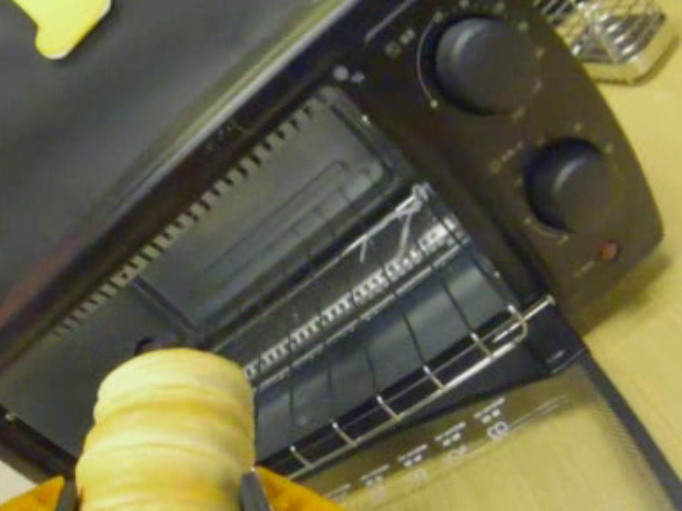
Input: Report the depth value at the spot at (450, 339). Reply in plain English.
Output: Looks like 26.6 cm.
Input: Relative to the camera, is the black toaster oven at (326, 213) nearer than the spot at (609, 148)? (yes/no)
Output: No.
Input: How far apart, point to point, are the spot at (266, 376) and the black toaster oven at (326, 213)? Reply in plain English.
Output: Roughly 14.5 cm in a straight line.
Input: distance from camera to the spot at (190, 85)? Reply in plain English.
Output: Somewhere near 57.4 cm.
Input: Checking: how far is the spot at (0, 120) from my camera right now? Reply in plain English.
Output: Roughly 57.4 cm.
